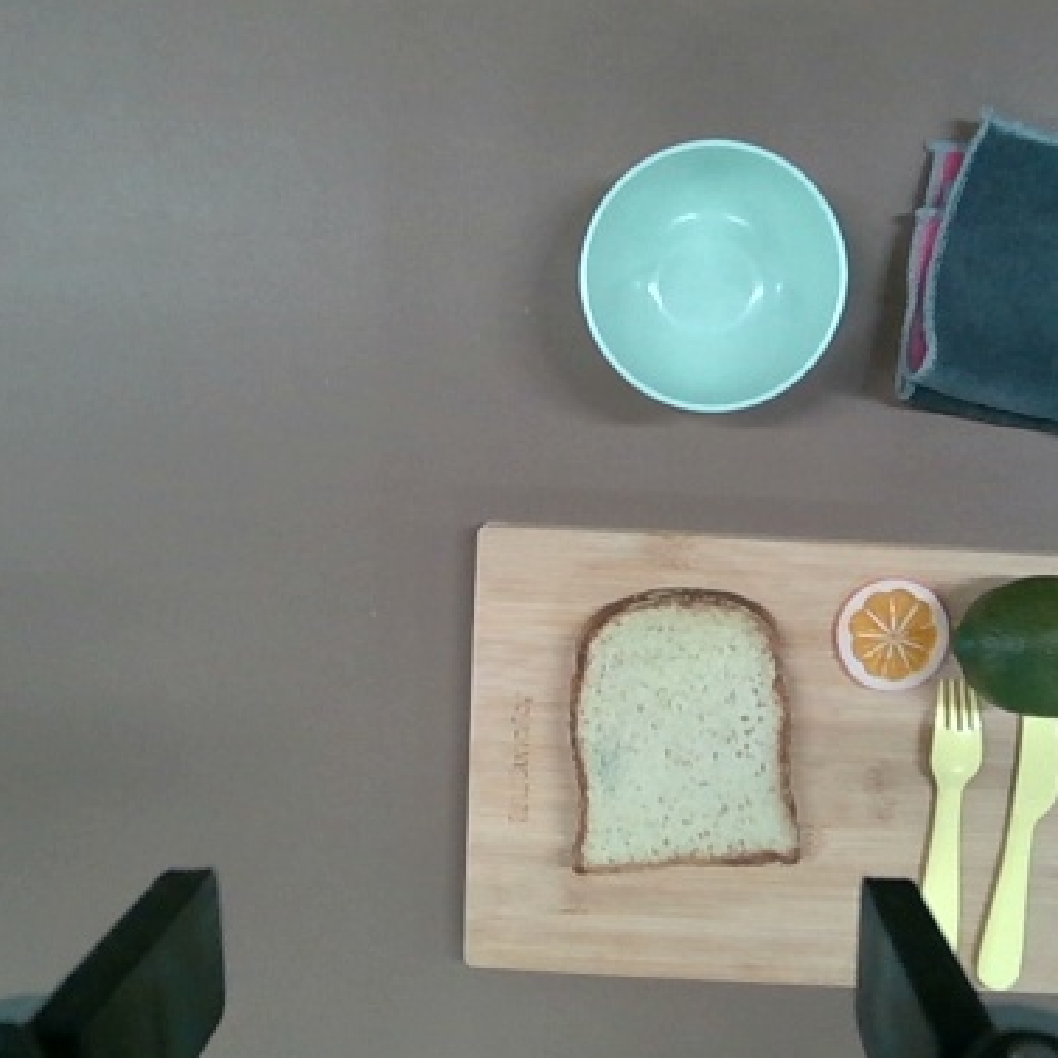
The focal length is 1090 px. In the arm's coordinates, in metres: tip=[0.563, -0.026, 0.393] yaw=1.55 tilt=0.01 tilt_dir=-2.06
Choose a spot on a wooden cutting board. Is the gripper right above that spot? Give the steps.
Wooden cutting board: pixel (534, 910)
Where the gripper would land: (602, 545)
Offset right in the image ~ -0.038 m
Offset up in the image ~ -0.195 m
Image right, in the arm's axes = (cos(yaw), sin(yaw)) = (cos(1.55), sin(1.55)) = (0.021, 1.000)
Image up, in the arm's axes = (-sin(yaw), cos(yaw)) = (-1.000, 0.021)
Move = offset right * image right + offset up * image up = -0.038 * (0.021, 1.000) + (-0.195) * (-1.000, 0.021) = (0.194, -0.042) m
Target = tip + move = (0.563, -0.026) + (0.194, -0.042) = (0.757, -0.068) m
Distance to move = sqrt(0.194**2 + (-0.042)**2) = 0.198 m
Lined up (within 0.02 m)? 0.198 >= 0.02, so no
